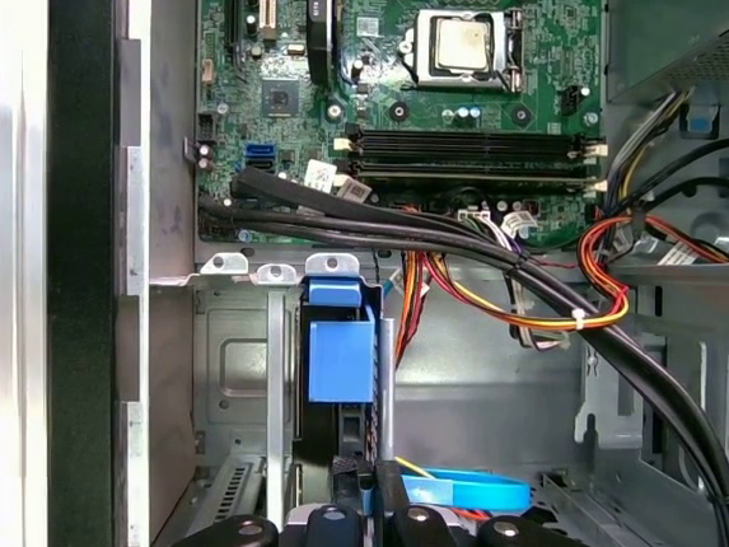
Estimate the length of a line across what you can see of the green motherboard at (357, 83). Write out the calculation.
Physical size ≈ 24.4 cm
Edges: (199, 83), (599, 83)
Size in the image = 599 − 199 = 400 px
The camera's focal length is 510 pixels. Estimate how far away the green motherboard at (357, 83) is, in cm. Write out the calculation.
Distance from the camera = focal length × physical size ÷ size in the image = 510 × 24.4 ÷ 400 = 31.1 cm
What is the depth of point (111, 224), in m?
0.14
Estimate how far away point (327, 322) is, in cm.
16.1
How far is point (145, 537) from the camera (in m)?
0.15
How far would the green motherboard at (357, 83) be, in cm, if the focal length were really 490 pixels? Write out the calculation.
Distance from the camera = focal length × physical size ÷ size in the image = 490 × 24.4 ÷ 400 = 29.9 cm
